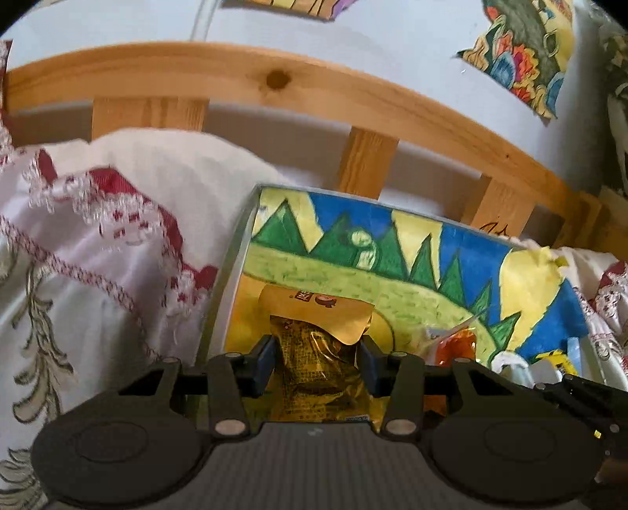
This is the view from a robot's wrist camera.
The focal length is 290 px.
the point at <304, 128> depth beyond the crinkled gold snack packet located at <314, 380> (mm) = 116
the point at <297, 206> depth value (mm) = 241
